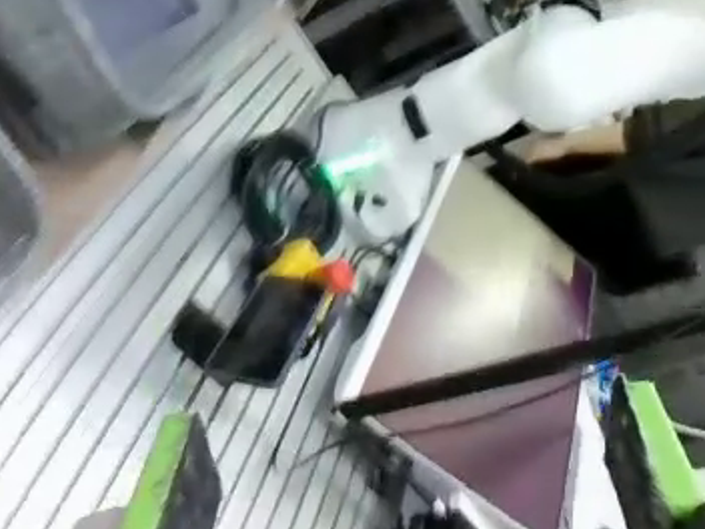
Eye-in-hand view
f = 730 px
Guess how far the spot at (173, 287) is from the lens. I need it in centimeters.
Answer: About 71.1 centimeters
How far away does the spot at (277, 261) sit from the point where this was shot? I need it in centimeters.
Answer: About 79.8 centimeters
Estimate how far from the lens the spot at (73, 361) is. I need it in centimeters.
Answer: About 58.8 centimeters
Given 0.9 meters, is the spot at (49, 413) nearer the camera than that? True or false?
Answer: True
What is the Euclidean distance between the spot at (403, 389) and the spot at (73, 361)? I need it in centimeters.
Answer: About 31.5 centimeters
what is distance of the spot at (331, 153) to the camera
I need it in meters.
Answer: About 0.956 meters
